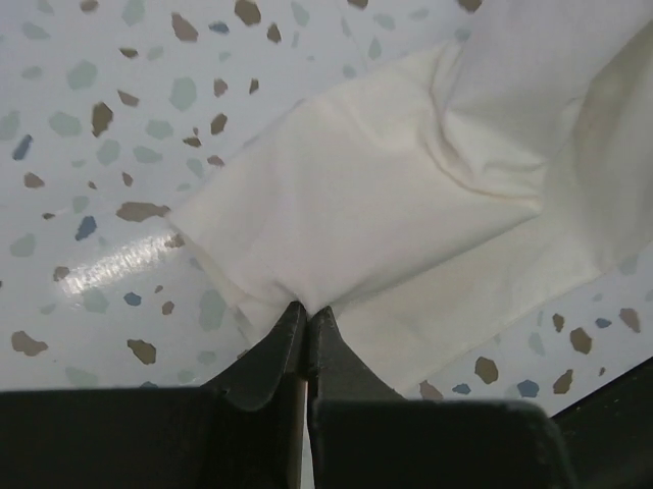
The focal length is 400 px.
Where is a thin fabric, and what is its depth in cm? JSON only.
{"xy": [465, 182], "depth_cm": 22.8}
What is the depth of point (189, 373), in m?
0.232
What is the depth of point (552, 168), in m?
0.260
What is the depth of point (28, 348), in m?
0.221
